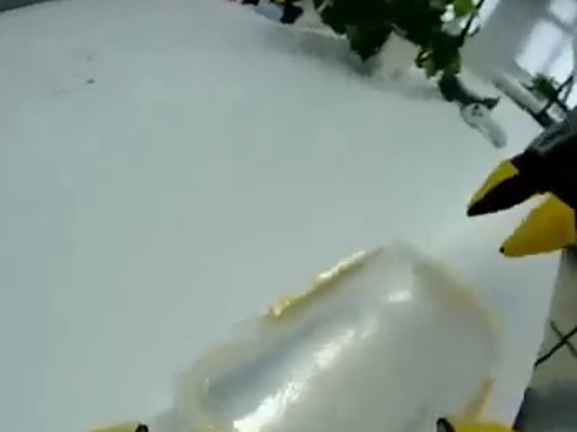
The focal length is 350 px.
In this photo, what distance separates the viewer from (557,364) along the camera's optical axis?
56.80 inches

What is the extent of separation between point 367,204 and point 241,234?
0.15m

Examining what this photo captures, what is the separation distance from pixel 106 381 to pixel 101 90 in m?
0.35

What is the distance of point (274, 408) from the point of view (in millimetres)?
185

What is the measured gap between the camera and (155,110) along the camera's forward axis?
0.37 metres

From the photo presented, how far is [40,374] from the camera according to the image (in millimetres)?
154

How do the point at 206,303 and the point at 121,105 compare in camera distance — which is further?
the point at 121,105

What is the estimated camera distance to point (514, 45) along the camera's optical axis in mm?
3775

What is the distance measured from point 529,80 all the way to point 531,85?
0.29 metres

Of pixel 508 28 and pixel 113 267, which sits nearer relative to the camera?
pixel 113 267

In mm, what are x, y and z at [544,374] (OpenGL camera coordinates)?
(1383, -798, -1367)

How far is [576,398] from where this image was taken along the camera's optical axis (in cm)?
20.6

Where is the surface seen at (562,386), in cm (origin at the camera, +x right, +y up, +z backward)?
(26.0, -14.9, -22.5)

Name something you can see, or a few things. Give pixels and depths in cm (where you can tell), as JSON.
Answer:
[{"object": "white desk", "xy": [53, 196], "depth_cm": 24.6}, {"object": "container", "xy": [334, 394]}, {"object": "leafy plant", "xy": [393, 7], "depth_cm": 57.9}]

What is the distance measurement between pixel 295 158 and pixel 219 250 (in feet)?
0.53

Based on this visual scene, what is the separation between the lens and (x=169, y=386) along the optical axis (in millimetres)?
179

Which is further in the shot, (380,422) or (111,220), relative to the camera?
(111,220)

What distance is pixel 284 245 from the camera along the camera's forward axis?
0.28 meters
